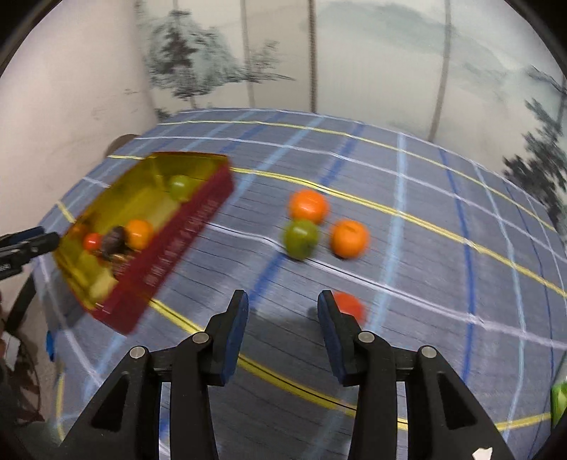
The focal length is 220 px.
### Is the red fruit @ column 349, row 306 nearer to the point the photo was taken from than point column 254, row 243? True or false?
True.

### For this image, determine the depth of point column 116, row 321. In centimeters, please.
13.7 centimeters, roughly.

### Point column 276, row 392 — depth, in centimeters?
I'd estimate 13.0 centimeters.

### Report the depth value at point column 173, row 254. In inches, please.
7.7 inches.

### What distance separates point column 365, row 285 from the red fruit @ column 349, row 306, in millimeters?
Close to 48 millimeters.

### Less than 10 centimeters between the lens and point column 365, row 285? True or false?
False.

